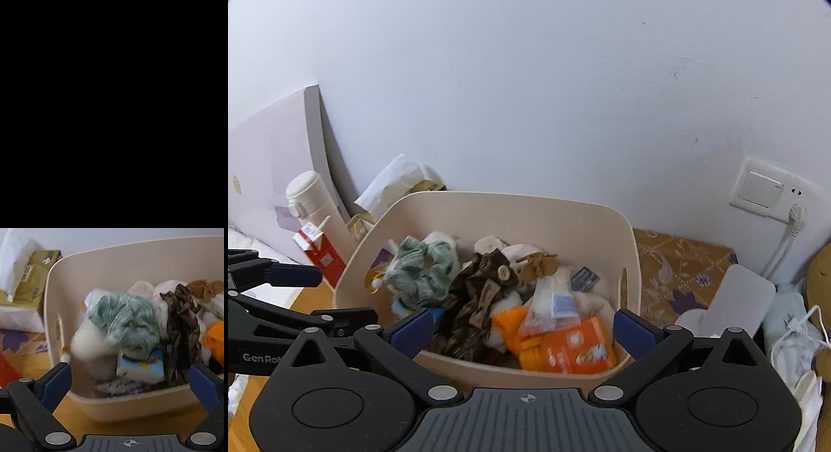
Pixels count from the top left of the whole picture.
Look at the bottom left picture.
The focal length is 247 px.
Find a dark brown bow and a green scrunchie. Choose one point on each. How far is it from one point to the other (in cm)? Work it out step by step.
Dark brown bow: at (181, 329), depth ≈ 26.7 cm
Green scrunchie: at (128, 320), depth ≈ 25.1 cm
Gap in the image plane ≈ 5.9 cm
Depth gap = 26.7 - 25.1 = 1.6 cm
Distance = sqrt(gap in the image plane^2 + depth gap^2) = sqrt(5.9^2 + 1.6^2) = 6.1 cm
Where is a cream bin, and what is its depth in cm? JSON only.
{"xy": [197, 247], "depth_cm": 36.1}
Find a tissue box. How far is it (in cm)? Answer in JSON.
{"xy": [26, 290], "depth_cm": 35.2}
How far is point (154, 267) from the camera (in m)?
0.368
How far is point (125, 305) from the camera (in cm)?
25.9
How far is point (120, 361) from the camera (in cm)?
24.7
